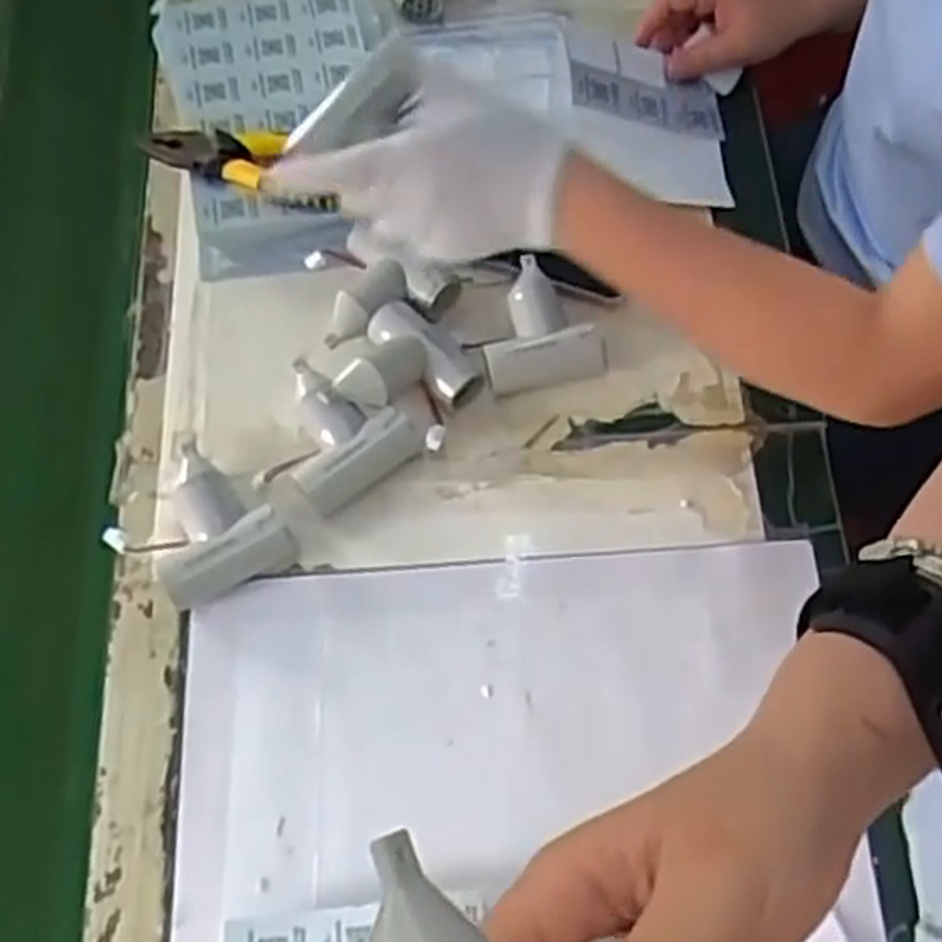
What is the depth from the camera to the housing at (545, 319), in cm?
71.7
